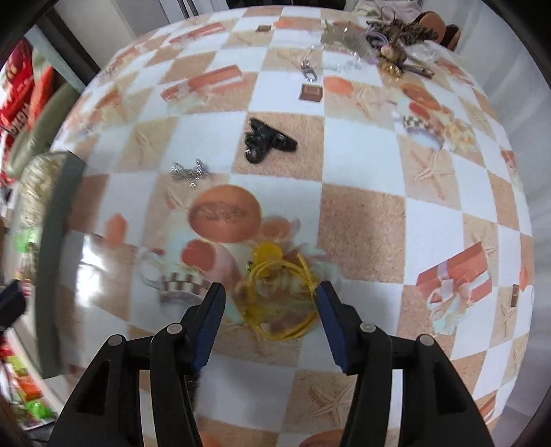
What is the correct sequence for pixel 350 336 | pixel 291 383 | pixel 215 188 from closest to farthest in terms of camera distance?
pixel 350 336 < pixel 291 383 < pixel 215 188

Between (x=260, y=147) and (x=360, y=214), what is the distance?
0.272 feet

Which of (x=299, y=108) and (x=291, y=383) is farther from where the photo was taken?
(x=299, y=108)

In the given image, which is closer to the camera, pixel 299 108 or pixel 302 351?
pixel 302 351

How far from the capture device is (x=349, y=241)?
0.13 meters

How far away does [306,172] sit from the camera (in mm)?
145

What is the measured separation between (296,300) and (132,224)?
14.1 cm

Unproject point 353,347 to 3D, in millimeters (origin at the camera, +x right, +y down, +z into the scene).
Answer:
(32, 43, 69)

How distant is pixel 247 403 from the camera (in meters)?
0.12

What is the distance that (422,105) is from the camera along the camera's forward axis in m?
0.15

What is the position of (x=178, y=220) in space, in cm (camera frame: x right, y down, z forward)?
(-6.7, -1.1, 14.6)

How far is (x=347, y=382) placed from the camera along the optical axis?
0.370 feet

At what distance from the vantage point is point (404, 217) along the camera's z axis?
0.434 ft

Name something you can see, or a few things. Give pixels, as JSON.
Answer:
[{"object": "yellow hair tie", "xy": [281, 295]}]

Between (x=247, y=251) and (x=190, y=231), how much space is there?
1.73 inches

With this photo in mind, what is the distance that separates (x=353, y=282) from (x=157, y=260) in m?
0.14

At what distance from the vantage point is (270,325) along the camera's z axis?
12.6 cm

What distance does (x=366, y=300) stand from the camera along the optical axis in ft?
0.41
